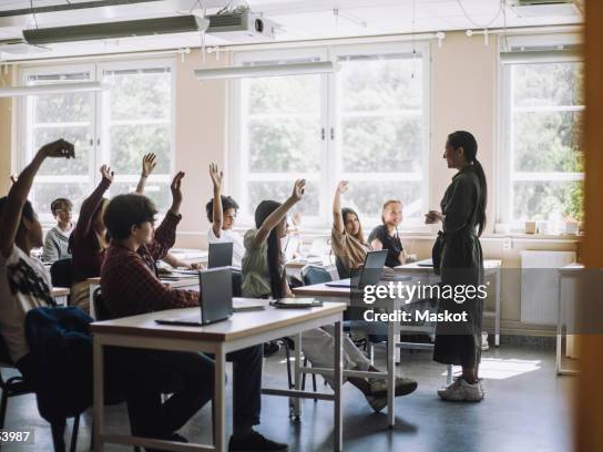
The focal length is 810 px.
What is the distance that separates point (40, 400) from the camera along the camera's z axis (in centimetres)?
296

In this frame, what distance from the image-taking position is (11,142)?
32.1ft

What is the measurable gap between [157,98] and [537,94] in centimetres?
409

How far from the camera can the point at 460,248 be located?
4.85 m

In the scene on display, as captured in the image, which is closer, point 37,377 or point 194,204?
point 37,377

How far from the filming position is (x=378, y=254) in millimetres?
4636

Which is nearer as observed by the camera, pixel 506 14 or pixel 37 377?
pixel 37 377

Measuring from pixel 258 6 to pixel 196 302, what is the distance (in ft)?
13.4

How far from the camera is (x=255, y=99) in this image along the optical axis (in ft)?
28.5

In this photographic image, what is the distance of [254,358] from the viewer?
361cm

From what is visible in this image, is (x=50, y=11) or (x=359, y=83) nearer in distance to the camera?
(x=50, y=11)

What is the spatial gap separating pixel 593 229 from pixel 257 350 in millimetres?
2995

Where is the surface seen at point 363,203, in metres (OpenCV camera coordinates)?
(0.62, -0.23, 8.24)

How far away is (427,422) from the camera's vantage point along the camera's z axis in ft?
14.4

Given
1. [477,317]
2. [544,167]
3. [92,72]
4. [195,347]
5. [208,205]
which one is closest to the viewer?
[195,347]

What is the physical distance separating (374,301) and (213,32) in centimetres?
266

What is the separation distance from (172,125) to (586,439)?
8468 millimetres

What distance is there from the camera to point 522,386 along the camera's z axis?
5.49 meters

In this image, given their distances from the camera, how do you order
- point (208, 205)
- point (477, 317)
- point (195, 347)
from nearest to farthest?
point (195, 347), point (477, 317), point (208, 205)

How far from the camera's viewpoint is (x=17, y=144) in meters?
9.80

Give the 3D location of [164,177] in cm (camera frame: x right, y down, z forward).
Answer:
(-153, -54, 900)

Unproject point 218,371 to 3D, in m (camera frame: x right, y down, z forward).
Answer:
(-0.28, 0.49, 2.71)

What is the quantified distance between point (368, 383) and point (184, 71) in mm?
5239
